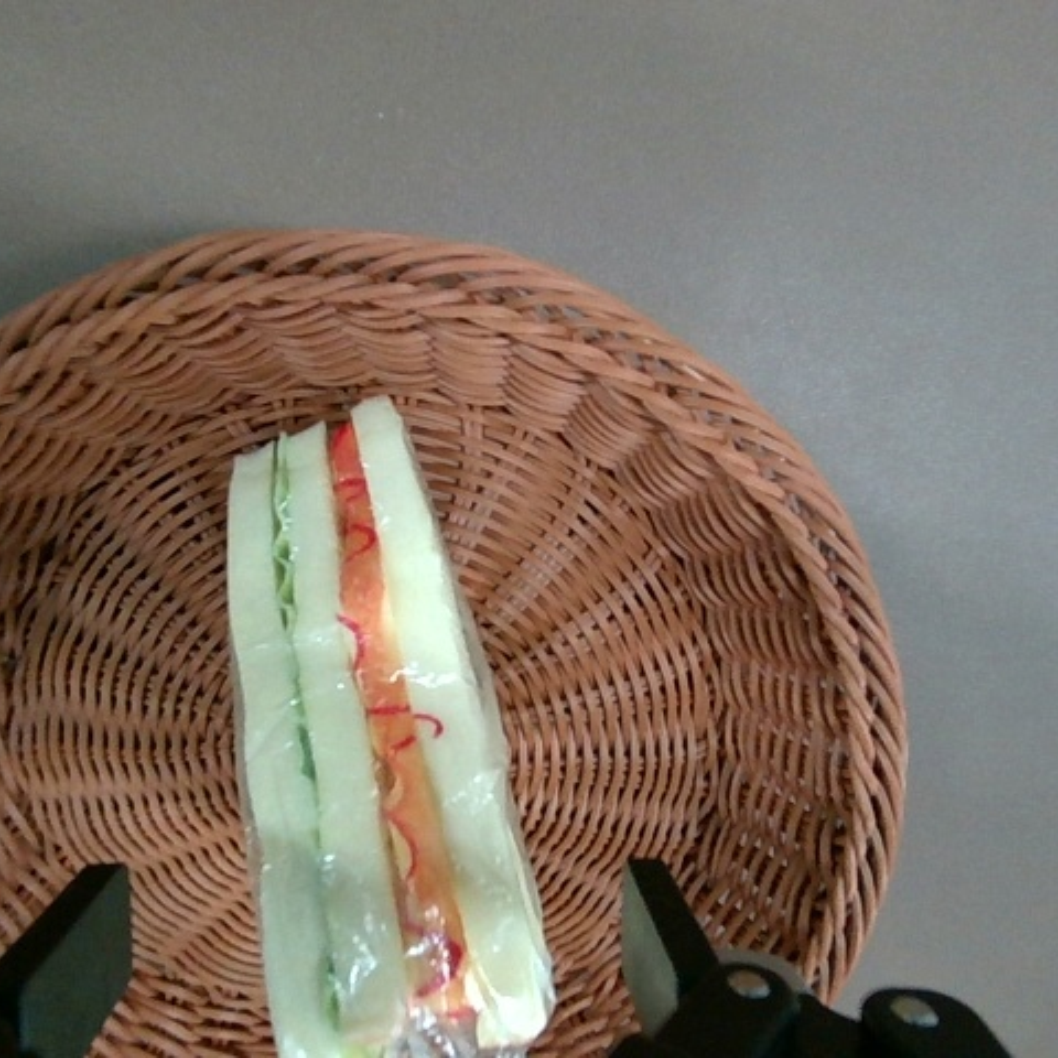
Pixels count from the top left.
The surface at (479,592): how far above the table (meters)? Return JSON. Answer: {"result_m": 0.017}
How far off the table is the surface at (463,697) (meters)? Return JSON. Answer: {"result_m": 0.088}
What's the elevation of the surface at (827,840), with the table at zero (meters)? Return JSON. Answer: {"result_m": 0.051}
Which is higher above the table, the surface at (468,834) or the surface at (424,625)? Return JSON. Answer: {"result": "surface at (468,834)"}
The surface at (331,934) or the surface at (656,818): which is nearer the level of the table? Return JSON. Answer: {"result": "surface at (656,818)"}
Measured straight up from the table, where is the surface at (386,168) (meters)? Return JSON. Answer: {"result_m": 0.000}
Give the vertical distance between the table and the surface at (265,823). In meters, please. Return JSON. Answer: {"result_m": 0.100}
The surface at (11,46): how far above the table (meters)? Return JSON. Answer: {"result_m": 0.000}
